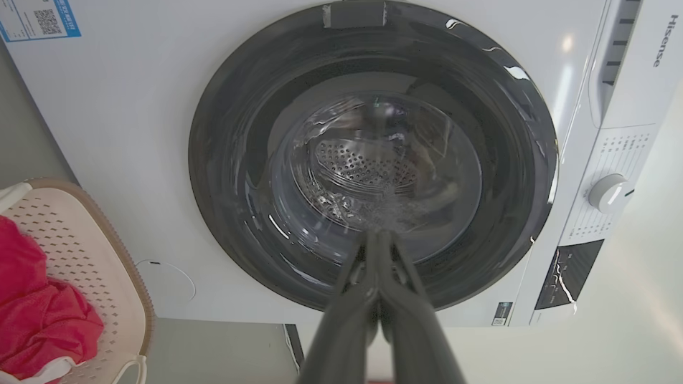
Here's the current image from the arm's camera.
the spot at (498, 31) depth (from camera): 41.8 centimeters.
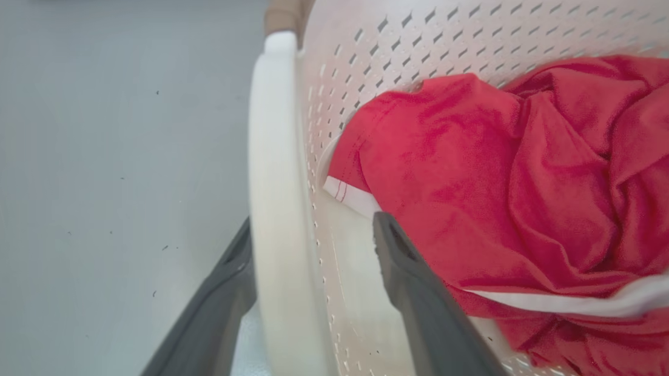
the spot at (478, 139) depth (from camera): 20.8 centimeters.
